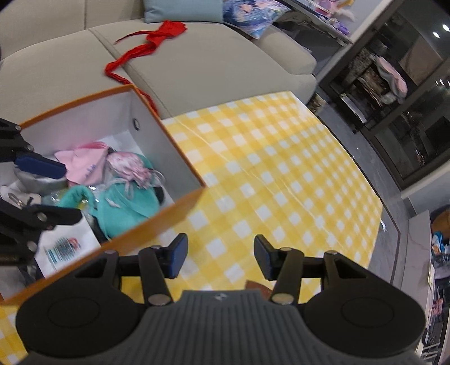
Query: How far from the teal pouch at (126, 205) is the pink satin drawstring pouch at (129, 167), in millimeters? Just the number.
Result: 54
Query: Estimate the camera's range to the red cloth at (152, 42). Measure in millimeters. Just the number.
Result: 480
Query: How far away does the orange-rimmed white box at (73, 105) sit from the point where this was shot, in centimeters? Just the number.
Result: 23.1
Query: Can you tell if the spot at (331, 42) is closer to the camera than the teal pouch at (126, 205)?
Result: no
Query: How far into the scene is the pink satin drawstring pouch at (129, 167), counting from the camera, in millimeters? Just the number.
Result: 281
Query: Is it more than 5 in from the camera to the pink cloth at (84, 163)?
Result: yes
